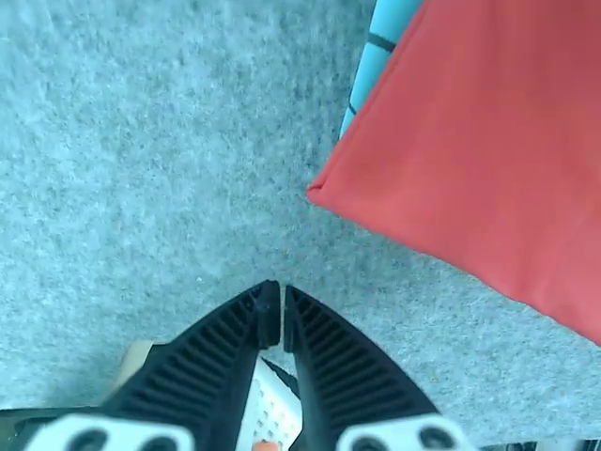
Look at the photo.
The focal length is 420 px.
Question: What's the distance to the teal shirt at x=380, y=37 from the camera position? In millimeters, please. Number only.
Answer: 145

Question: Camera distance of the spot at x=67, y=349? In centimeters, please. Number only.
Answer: 26.0

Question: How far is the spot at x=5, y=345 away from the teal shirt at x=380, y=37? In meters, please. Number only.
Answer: 0.277

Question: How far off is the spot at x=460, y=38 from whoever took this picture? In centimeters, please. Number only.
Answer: 14.0

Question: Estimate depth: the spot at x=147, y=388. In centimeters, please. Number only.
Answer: 8.5

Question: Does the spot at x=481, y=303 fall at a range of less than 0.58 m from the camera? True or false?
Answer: true

